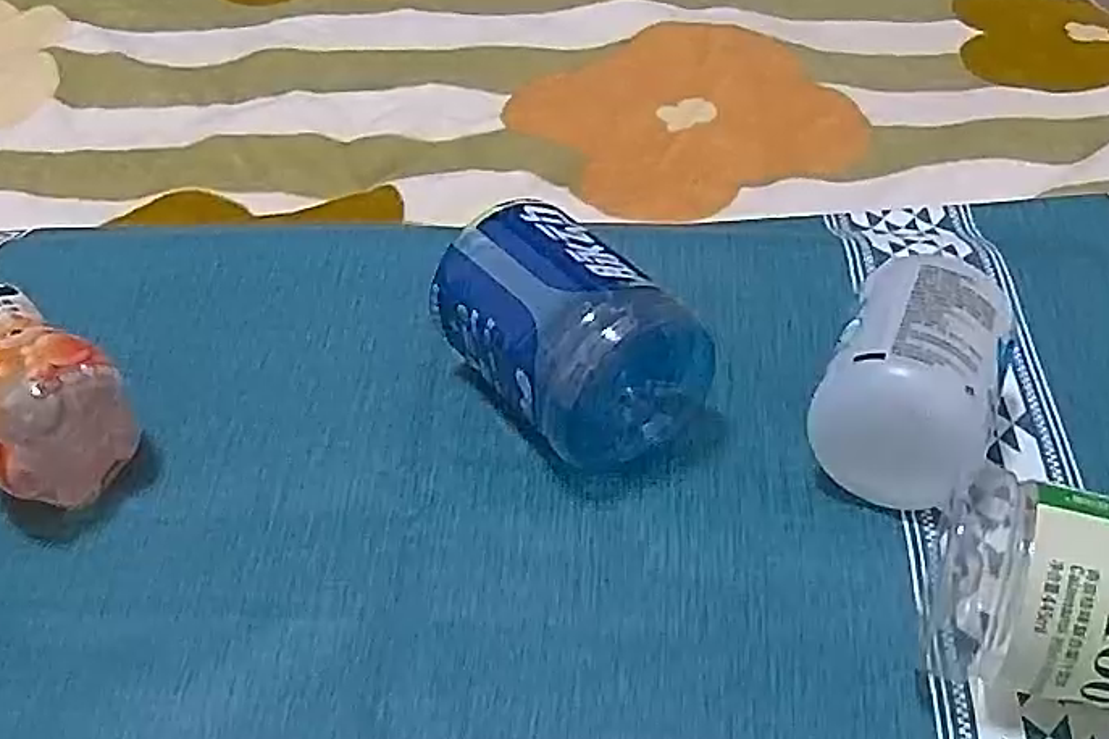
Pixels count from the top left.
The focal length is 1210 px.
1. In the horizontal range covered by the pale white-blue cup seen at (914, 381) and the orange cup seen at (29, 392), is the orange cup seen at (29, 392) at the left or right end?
left
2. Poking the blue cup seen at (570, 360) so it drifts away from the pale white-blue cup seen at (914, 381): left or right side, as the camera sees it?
right
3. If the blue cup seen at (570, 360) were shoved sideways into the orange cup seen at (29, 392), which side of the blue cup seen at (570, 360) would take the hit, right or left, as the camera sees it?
left
